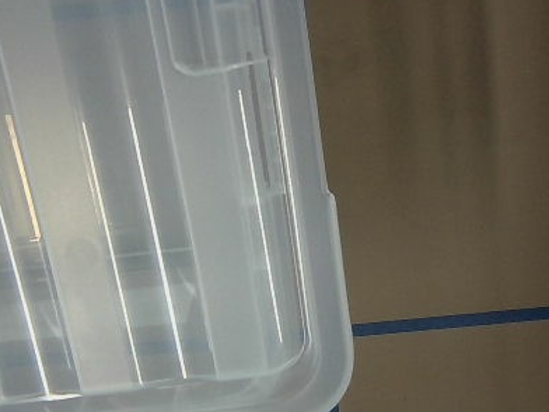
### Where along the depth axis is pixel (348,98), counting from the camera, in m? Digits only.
0.433

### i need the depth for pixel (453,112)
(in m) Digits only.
0.430

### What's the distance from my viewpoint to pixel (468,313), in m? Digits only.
0.461

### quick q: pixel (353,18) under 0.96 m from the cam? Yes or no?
Yes.

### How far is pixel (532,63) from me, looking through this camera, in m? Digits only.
0.420

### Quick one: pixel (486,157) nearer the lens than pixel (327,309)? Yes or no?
No.

